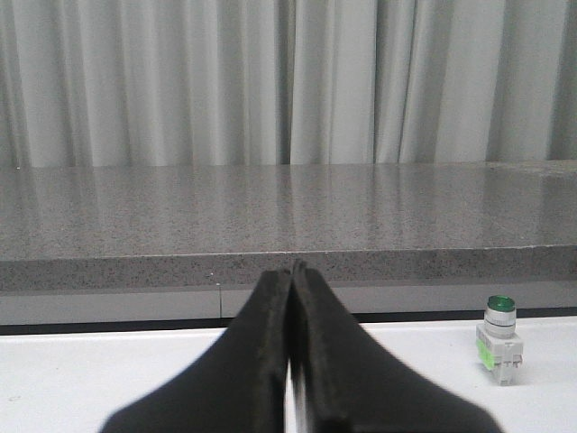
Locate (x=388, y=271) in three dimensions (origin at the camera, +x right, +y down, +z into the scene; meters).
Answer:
(0.117, 0.090, 0.525)

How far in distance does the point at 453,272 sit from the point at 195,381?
0.507 meters

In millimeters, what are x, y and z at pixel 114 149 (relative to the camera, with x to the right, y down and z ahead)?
(-444, -119, 1127)

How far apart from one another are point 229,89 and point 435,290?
0.746 m

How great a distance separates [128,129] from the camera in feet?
3.711

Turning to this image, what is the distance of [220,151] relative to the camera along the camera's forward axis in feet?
3.666

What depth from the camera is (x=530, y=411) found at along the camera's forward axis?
39.1 centimetres

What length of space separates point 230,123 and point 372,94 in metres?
0.362

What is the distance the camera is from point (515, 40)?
1.139 meters

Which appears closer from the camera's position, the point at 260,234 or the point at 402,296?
the point at 402,296

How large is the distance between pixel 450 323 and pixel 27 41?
1073 millimetres

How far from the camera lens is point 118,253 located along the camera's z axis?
1.709 ft

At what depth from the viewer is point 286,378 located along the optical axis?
0.090 m

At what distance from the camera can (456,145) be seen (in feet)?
3.887

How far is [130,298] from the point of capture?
1.728 feet

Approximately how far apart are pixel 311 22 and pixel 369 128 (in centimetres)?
29.2

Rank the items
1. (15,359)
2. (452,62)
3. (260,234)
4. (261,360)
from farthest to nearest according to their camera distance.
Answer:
(452,62), (260,234), (15,359), (261,360)

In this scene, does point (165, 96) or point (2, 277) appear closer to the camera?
point (2, 277)

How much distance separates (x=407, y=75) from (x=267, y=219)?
2.123 ft

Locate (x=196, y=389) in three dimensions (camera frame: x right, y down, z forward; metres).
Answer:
(-0.014, 0.028, 0.066)

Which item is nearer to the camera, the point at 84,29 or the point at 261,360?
the point at 261,360

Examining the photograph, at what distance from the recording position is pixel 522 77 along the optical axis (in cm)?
116.7

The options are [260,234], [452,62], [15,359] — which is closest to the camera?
[15,359]
